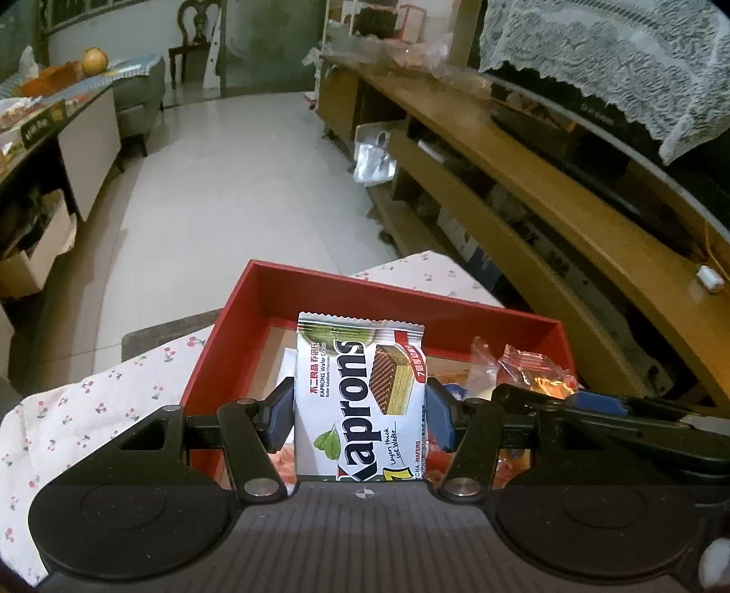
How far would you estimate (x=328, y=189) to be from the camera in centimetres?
107.7

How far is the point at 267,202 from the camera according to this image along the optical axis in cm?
98.9

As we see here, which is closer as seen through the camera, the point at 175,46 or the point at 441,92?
the point at 441,92

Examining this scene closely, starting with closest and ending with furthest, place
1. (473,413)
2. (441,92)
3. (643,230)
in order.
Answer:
(473,413), (643,230), (441,92)

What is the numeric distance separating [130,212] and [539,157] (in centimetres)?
113.4

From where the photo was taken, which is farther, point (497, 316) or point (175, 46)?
point (175, 46)

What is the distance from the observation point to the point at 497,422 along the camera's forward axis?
9.0 cm

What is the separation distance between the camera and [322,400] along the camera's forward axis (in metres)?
0.135

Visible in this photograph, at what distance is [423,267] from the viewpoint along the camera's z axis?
41.4 centimetres

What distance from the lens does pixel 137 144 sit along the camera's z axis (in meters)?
1.151

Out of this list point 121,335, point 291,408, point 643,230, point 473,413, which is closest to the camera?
point 473,413

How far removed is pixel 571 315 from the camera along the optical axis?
0.352 metres

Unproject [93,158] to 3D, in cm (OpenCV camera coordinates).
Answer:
(-84.6, -46.3, 72.6)

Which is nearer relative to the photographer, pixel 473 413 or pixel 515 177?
pixel 473 413

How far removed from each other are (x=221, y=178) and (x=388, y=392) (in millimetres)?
1184

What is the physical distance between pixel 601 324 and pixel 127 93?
1604 millimetres

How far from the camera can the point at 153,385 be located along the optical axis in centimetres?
25.4

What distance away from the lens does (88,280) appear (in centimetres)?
67.3

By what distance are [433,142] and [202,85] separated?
255.8cm

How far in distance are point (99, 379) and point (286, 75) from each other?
98.84 inches

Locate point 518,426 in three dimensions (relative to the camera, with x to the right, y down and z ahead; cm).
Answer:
(4.4, 3.4, 8.8)

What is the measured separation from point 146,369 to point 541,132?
29.99 inches

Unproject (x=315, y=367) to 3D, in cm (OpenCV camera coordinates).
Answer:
(-2.1, 2.5, 13.9)
